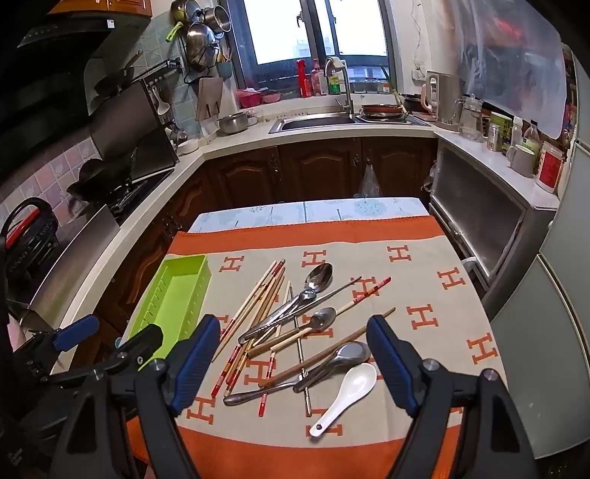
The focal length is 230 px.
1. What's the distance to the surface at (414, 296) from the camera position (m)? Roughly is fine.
~0.35 meters
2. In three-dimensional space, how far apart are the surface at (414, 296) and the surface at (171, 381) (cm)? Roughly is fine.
~38 centimeters
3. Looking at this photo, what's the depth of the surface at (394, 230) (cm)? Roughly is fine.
~49 centimeters
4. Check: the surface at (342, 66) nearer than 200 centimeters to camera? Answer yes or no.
yes
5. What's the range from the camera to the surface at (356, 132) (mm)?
~898 millimeters
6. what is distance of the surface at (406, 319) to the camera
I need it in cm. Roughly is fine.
~32 centimeters
